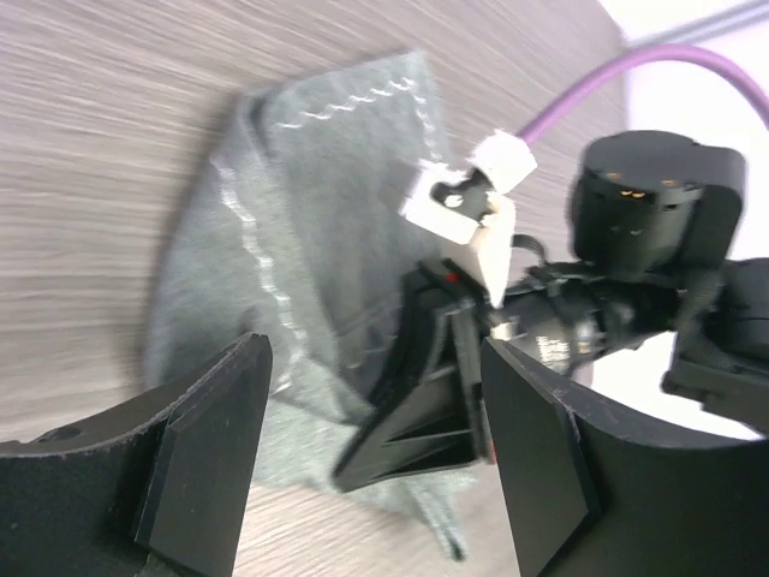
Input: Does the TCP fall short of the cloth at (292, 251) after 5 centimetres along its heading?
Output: Yep
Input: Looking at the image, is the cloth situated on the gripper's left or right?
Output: left
